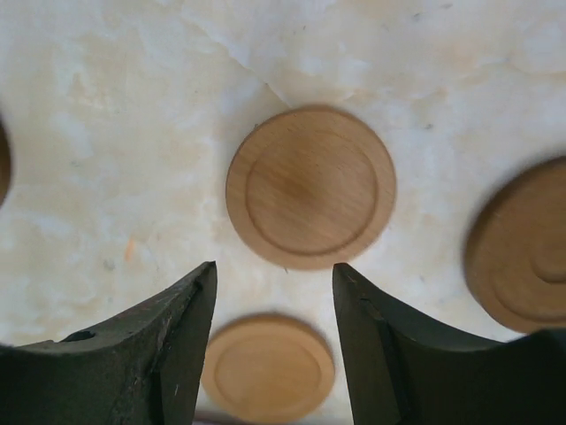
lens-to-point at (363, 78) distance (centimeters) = 17
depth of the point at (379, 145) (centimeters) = 17
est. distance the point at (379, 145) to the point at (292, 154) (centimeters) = 4
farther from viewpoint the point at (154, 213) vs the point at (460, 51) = point at (154, 213)
